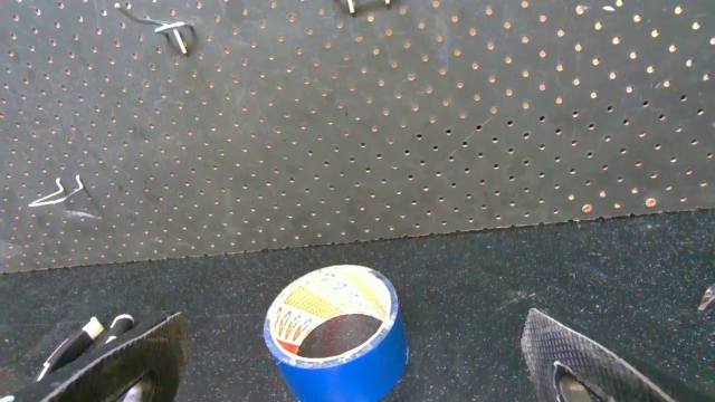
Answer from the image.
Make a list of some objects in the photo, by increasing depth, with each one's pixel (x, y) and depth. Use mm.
1. blue tape roll: [368, 372], 223 mm
2. metal pegboard hook: [163, 27], 315 mm
3. black marker: [72, 347], 333 mm
4. black marker: [122, 323], 357 mm

